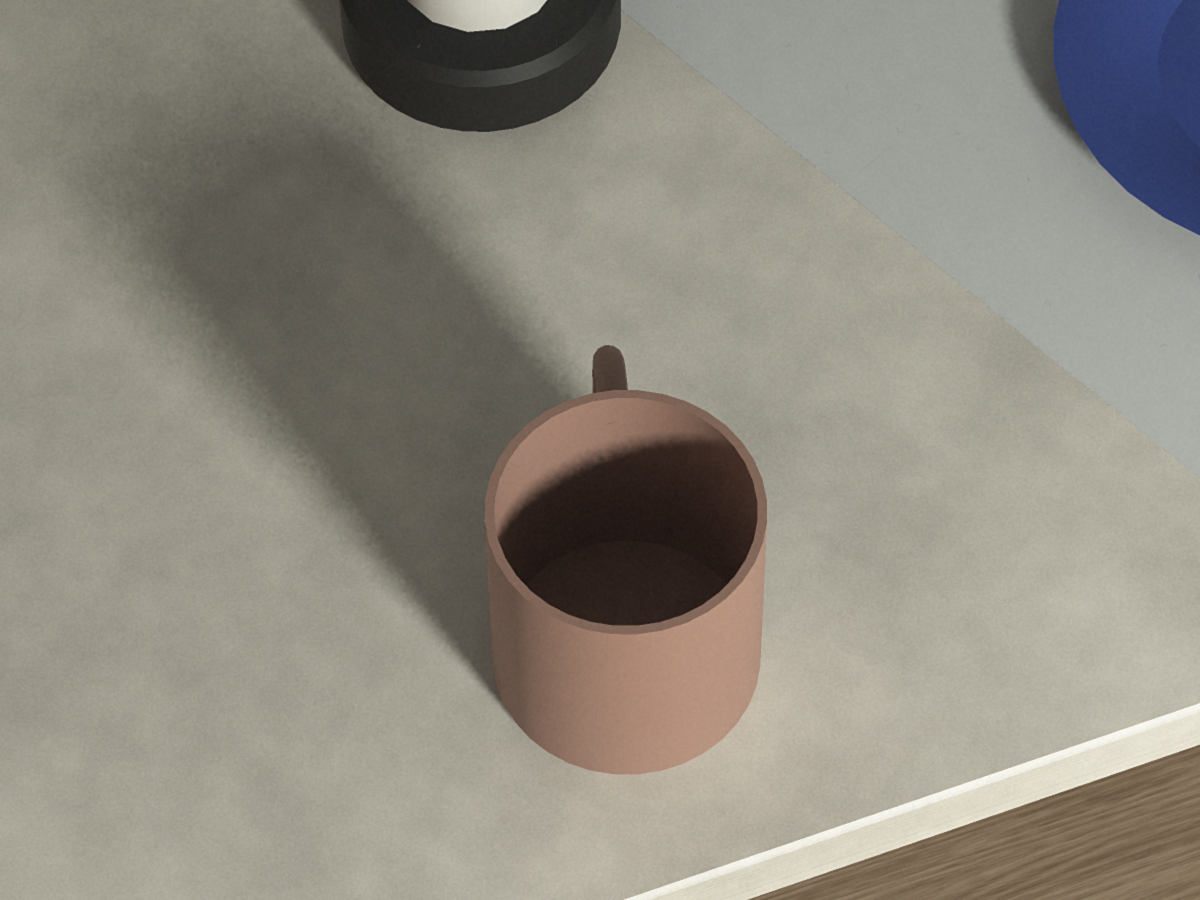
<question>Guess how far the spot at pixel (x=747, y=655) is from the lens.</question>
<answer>It's about 1.48m away.</answer>
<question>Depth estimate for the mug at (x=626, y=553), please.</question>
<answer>Around 1.54m.</answer>
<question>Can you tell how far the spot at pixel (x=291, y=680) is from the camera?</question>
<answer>The camera is 1.52m from the spot at pixel (x=291, y=680).</answer>
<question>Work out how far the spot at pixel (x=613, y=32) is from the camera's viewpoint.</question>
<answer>Somewhere near 1.63m.</answer>
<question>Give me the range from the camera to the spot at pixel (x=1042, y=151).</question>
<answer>1.63m from the camera.</answer>
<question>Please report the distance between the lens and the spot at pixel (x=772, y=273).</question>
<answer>1.60m or so.</answer>
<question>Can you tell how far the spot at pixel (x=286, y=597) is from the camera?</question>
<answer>Approximately 1.54m.</answer>
